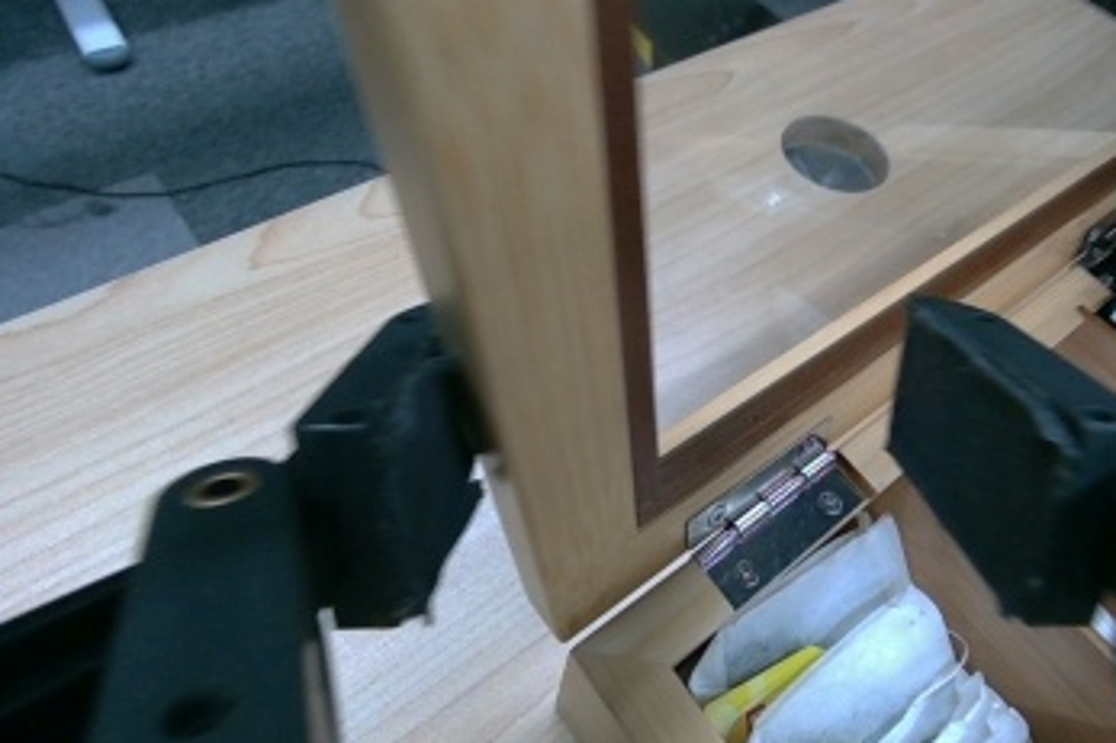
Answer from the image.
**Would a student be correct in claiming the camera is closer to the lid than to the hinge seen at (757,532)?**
no

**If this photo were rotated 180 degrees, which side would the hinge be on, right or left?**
left

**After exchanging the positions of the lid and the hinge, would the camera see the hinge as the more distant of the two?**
yes

